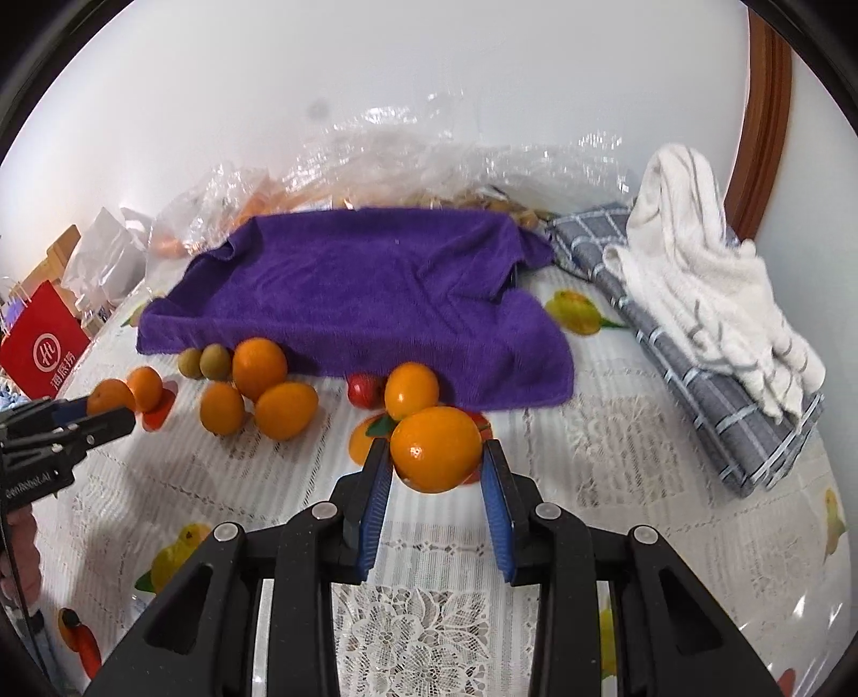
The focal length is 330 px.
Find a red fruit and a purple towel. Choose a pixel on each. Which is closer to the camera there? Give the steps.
Red fruit: pixel (364, 385), depth: about 19.2 cm
Purple towel: pixel (370, 289), depth: about 28.1 cm
Compare the depths: 19.2 < 28.1
Closer to the camera: red fruit
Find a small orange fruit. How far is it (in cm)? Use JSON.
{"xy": [260, 366], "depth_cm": 18.6}
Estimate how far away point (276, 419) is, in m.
0.172
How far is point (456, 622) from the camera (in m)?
0.118
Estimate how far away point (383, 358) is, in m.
0.199
